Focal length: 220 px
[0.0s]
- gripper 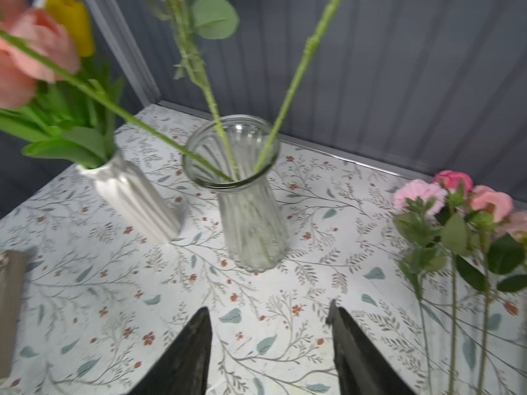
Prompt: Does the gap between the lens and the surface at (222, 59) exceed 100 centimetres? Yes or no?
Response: No

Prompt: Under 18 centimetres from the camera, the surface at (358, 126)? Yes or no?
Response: No

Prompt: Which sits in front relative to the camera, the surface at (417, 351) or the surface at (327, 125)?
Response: surface at (417, 351)

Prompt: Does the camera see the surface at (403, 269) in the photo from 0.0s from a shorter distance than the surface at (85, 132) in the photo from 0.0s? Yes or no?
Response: No

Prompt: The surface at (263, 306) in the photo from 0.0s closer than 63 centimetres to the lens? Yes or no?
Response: Yes

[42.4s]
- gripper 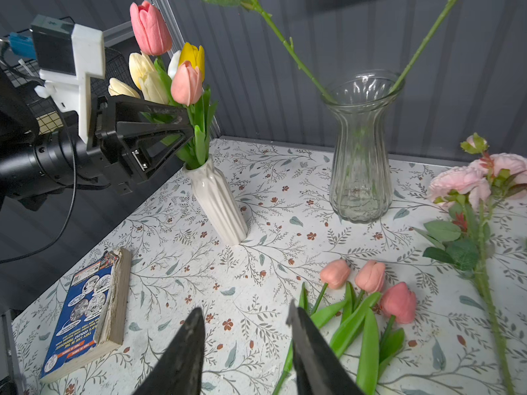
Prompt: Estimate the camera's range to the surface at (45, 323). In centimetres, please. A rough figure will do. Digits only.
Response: 44

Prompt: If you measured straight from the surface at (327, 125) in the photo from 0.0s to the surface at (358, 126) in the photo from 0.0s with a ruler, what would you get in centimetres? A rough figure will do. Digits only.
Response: 7

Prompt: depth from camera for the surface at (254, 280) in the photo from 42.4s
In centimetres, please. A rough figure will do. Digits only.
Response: 39

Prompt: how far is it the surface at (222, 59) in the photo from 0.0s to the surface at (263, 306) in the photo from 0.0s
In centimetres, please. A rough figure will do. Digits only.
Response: 49

